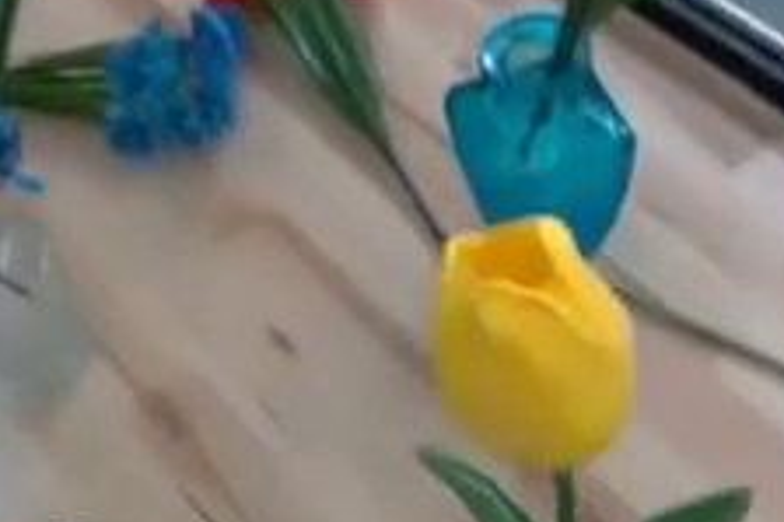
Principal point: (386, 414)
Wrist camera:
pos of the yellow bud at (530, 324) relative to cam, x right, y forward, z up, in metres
(0.023, 0.171, 0.011)
